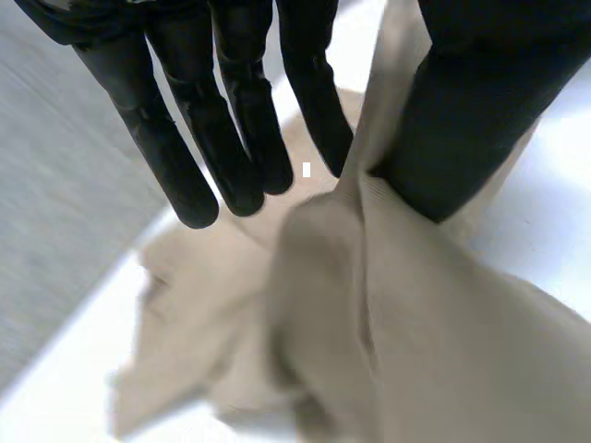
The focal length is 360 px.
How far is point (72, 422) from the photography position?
0.382 m

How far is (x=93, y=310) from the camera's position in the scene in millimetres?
556

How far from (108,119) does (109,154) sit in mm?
58

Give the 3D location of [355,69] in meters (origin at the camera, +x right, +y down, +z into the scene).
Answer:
(0.095, -0.248, 0.577)

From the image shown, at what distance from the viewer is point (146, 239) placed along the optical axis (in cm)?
62.7

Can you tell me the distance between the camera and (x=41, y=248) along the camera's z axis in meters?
0.554

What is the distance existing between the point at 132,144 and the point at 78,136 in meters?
0.082

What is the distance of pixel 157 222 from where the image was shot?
2.140 ft

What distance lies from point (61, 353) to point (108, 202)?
243mm

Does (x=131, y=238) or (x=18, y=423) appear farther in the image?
(x=131, y=238)

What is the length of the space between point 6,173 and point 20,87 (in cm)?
12.7

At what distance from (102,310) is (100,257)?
0.355ft

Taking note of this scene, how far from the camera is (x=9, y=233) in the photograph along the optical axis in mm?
529

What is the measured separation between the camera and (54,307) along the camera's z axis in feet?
1.872

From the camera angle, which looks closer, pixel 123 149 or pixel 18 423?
pixel 18 423

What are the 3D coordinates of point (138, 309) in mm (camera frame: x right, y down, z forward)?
(-202, 109, 463)

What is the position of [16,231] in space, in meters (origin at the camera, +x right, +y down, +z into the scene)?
(-0.416, 0.010, 0.534)

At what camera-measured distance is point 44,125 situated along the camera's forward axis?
0.545 metres

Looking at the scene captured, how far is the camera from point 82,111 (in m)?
0.574

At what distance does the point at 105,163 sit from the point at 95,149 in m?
0.026
